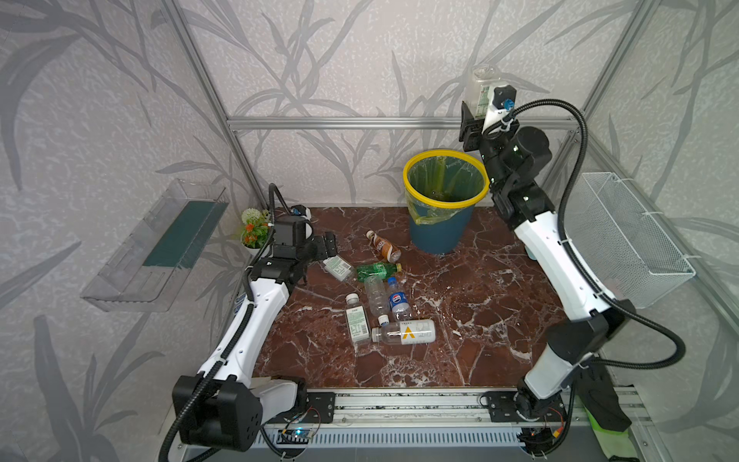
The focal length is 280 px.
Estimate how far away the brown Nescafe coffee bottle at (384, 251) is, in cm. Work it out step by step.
True span ≈ 13.7 cm
Opposite edges: (369, 241), (398, 261)
Span in the image = √((398 - 369)² + (261 - 241)²) = 35 px
Depth = focal length × true span / span in the image = 280 × 13.7 / 35 = 109.6 cm
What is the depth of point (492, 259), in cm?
106.7
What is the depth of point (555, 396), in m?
0.659
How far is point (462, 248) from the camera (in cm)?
110.3
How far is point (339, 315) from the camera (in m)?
0.923
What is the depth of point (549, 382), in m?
0.588
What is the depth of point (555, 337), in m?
0.499
